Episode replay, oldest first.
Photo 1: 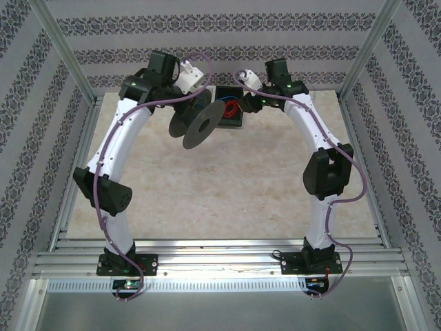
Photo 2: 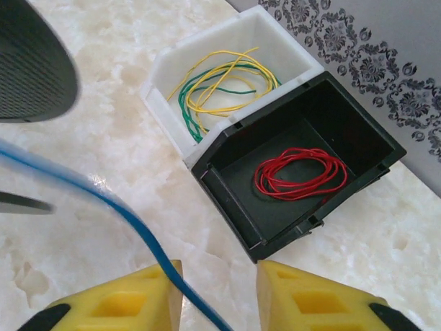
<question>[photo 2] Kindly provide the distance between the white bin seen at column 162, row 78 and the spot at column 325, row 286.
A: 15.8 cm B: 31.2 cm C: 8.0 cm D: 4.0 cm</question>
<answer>B</answer>
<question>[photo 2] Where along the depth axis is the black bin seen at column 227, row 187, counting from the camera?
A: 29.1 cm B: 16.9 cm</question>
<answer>A</answer>
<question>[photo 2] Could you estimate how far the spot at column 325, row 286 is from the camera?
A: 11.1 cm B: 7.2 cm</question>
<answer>B</answer>
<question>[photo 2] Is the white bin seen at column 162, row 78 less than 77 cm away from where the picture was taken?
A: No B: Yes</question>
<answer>B</answer>
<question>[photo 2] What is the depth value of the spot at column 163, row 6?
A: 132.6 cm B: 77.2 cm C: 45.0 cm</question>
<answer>C</answer>
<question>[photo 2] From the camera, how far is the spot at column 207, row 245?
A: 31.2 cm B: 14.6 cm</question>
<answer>A</answer>
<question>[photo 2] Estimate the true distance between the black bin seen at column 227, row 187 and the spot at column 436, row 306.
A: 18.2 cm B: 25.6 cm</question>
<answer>B</answer>
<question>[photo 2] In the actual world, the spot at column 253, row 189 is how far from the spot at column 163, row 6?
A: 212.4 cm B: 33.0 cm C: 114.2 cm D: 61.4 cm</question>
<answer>B</answer>
